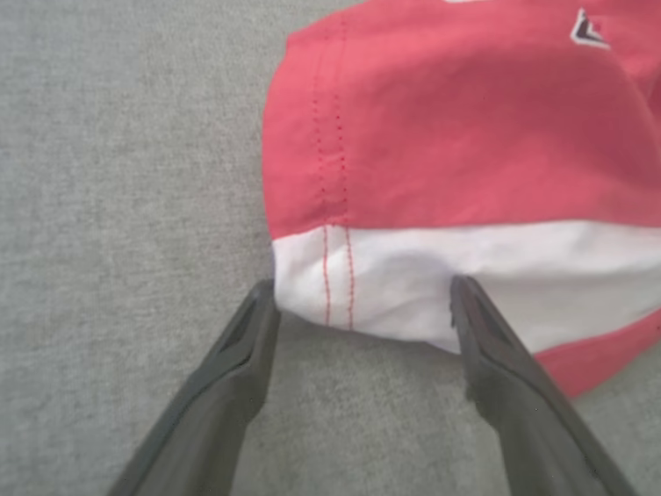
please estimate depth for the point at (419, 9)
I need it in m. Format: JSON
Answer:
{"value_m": 0.104}
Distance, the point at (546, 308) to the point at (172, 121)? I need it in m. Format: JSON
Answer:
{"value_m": 0.123}
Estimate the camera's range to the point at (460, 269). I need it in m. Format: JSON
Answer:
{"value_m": 0.104}
